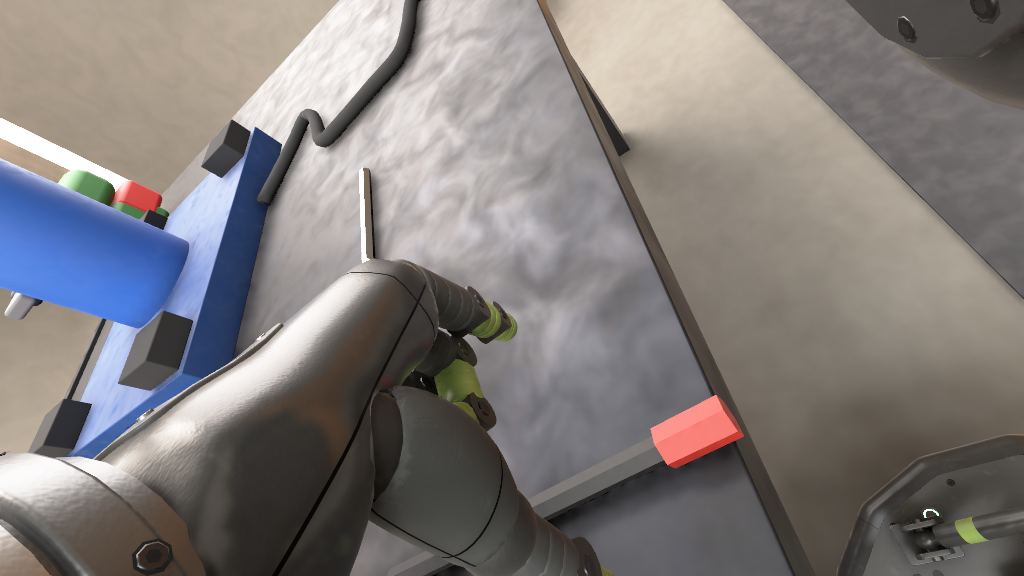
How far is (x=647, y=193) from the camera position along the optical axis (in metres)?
1.424

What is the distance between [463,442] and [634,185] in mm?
1471

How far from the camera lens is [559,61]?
0.490 metres

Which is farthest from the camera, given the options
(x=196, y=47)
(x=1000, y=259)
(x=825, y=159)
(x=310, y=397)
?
(x=196, y=47)

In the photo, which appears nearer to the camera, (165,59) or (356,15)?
(356,15)

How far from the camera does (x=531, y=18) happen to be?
22.20 inches

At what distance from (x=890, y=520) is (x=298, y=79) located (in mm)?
1423

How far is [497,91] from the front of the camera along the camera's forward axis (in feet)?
1.772

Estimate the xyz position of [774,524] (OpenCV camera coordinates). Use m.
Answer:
(0.129, 0.116, 0.225)

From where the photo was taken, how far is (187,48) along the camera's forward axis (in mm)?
4936

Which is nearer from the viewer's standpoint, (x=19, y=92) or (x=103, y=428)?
(x=103, y=428)

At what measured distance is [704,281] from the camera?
119.6cm

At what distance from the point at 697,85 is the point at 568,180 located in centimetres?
133.4

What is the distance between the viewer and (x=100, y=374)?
2.786 ft

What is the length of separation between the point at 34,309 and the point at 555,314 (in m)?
6.847

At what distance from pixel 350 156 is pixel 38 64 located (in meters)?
6.625

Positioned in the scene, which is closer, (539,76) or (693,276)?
(539,76)

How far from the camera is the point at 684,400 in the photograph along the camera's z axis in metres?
0.269

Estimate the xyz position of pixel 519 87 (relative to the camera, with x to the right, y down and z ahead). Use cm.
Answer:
(0.8, -22.5, 51.5)

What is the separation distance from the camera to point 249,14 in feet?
15.665

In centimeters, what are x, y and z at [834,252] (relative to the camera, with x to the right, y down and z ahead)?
(73.1, -8.0, 104.0)

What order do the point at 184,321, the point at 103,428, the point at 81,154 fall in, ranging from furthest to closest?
the point at 81,154 → the point at 103,428 → the point at 184,321

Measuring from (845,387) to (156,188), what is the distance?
779.0 centimetres
